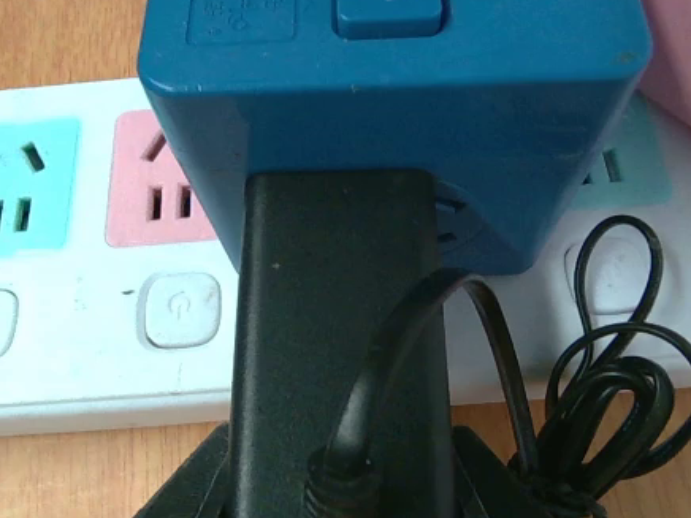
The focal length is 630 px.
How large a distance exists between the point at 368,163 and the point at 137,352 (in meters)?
0.065

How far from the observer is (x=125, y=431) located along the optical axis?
0.472 ft

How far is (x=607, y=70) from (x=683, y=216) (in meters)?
0.070

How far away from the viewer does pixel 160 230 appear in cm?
12.9

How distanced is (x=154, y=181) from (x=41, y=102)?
3.7 centimetres

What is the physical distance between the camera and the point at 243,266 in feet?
0.258

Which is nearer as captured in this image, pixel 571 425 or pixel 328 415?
pixel 328 415

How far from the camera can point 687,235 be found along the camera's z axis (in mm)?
122

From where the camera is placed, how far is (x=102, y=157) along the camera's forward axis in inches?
5.36

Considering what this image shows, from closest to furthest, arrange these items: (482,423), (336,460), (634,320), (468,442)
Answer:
(336,460), (468,442), (634,320), (482,423)

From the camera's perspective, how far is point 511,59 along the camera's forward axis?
0.221 feet

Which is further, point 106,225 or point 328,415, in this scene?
point 106,225

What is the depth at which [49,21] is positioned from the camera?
0.629ft

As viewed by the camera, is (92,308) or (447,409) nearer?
(447,409)

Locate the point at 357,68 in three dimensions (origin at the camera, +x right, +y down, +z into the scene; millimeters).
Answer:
(1, -21, 67)

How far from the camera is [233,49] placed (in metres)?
0.069

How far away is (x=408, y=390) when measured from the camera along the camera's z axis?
72 millimetres

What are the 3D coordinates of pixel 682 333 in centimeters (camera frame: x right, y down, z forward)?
(6.2, 1.4, 11.5)

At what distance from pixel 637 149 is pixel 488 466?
0.084 meters

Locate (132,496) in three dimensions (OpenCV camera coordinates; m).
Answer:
(-0.047, 0.053, 0.138)

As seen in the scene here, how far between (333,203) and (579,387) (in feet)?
0.181

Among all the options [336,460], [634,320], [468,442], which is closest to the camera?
[336,460]

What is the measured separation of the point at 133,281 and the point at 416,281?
7.1 cm
